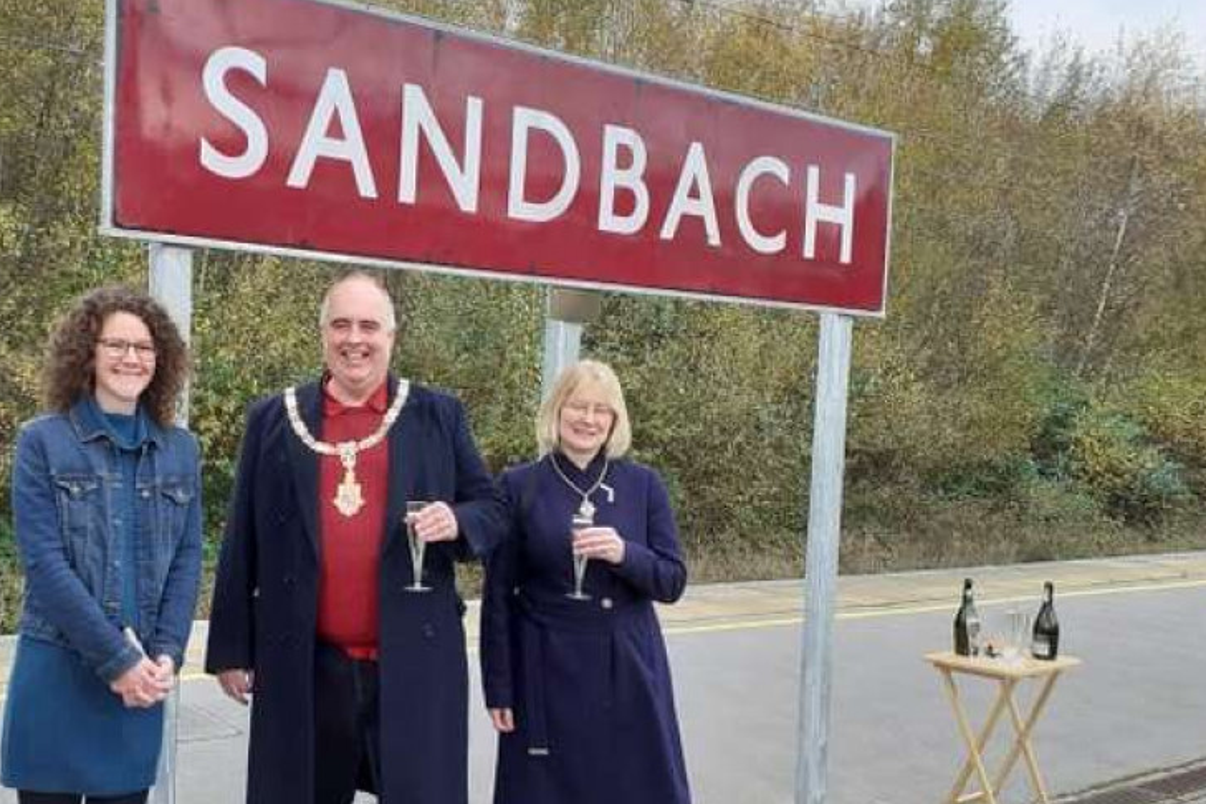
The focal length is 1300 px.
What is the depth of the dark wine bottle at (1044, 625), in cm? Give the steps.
Edges: (1046, 581), (1046, 660)
Actual size ≈ 31.0 cm
Apparent size = 660 − 581 = 79 px
Depth = focal length × actual size ÷ apparent size = 1300 × 31.0 ÷ 79 = 510.1 cm
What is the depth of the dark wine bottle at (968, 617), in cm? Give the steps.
Edges: (967, 577), (967, 657)
Actual size ≈ 30.0 cm
Apparent size = 657 − 577 = 80 px
Depth = focal length × actual size ÷ apparent size = 1300 × 30.0 ÷ 80 = 487.5 cm
